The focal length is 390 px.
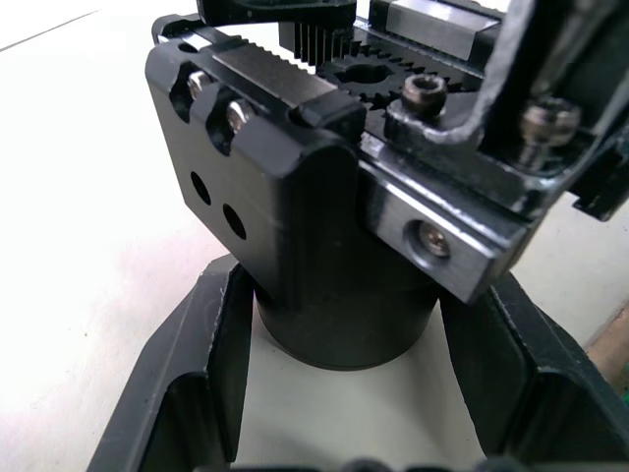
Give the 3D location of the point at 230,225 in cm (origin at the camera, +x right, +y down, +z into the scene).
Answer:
(-1.4, -0.2, 6.2)

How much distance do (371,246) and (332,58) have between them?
39 millimetres

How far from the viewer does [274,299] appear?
6.4 centimetres

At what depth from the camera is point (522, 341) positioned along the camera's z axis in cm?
6.0

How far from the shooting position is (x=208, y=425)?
6.1 centimetres

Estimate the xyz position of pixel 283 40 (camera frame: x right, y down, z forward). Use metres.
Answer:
(-0.007, -0.044, 0.087)

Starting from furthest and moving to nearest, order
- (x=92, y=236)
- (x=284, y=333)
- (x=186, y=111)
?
(x=92, y=236) → (x=284, y=333) → (x=186, y=111)

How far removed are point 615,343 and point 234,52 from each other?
11.0 cm

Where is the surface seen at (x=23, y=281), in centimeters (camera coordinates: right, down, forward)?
(-8.4, 1.3, 10.9)

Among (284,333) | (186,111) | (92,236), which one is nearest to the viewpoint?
(186,111)

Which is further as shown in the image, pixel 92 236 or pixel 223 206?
pixel 92 236

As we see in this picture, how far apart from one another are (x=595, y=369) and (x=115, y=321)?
0.104m

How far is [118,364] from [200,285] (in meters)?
0.042

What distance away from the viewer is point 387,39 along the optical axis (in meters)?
0.071

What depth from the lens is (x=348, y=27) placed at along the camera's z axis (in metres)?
0.073

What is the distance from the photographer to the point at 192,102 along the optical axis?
0.061 metres

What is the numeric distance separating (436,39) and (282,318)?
60 mm

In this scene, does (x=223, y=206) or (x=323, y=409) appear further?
(x=323, y=409)

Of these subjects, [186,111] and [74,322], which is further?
[74,322]

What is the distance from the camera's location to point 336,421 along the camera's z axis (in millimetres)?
86

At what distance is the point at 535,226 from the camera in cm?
5.0

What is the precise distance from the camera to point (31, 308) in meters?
0.104
